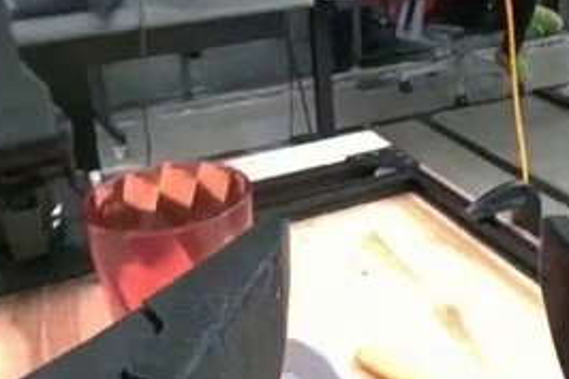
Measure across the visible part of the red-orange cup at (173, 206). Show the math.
Physical size: about 9.1 cm
Opposite edges: (94, 263), (230, 167)
Size in the image = sqrt((230 - 94)^2 + (263 - 167)^2) = 166 px
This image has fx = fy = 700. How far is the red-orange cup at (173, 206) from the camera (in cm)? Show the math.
Distance from the camera = focal length * physical size / size in the image = 700 * 9.1 / 166 = 38.4 cm
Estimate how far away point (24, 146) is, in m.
0.538
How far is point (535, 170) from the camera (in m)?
2.904
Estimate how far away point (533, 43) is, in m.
4.446
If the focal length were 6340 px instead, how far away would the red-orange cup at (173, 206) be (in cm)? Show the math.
Distance from the camera = focal length * physical size / size in the image = 6340 * 9.1 / 166 = 347.6 cm
